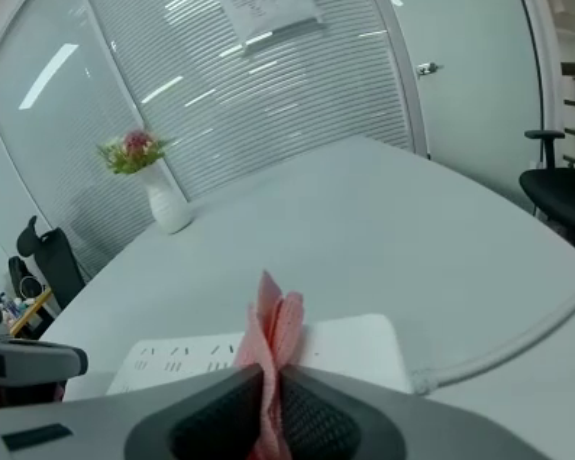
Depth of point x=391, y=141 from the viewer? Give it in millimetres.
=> The depth is 926 millimetres.
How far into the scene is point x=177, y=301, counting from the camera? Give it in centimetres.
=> It's 27.6 centimetres away.
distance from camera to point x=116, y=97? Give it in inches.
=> It's about 32.6 inches away.
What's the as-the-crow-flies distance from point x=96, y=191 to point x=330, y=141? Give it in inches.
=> Around 52.3 inches, point to point.
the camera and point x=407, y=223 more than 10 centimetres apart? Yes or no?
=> yes
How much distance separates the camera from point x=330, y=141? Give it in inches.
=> Roughly 36.6 inches.
